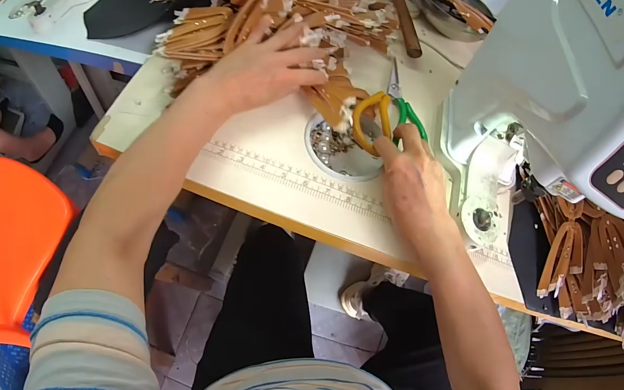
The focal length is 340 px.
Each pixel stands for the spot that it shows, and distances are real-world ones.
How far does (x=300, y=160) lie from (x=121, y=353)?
277 mm

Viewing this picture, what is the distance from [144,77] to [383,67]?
1.124 feet

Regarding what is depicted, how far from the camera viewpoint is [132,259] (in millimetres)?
246

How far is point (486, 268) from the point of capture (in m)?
0.37

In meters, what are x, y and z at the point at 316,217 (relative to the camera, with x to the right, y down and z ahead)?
(0.005, 0.024, 0.363)

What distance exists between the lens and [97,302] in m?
0.18

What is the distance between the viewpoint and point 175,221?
1.06 metres

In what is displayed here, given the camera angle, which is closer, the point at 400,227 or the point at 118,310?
the point at 118,310

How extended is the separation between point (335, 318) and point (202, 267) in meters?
0.46

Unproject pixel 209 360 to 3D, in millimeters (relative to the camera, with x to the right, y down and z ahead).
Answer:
(-160, 271, 479)

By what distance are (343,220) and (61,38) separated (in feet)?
1.82

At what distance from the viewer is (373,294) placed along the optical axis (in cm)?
91.2

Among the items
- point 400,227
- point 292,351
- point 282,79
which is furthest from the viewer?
point 292,351

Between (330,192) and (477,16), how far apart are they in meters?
0.40

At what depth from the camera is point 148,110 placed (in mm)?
376

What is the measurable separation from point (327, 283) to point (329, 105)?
731mm

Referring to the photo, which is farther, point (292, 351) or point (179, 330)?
point (179, 330)

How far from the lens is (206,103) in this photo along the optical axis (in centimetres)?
31.1

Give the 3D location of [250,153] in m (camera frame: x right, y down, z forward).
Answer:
(-0.070, -0.048, 0.374)

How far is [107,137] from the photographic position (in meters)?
0.35

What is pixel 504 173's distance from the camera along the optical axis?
1.289ft

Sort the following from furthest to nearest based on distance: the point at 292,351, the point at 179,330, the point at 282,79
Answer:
1. the point at 179,330
2. the point at 292,351
3. the point at 282,79
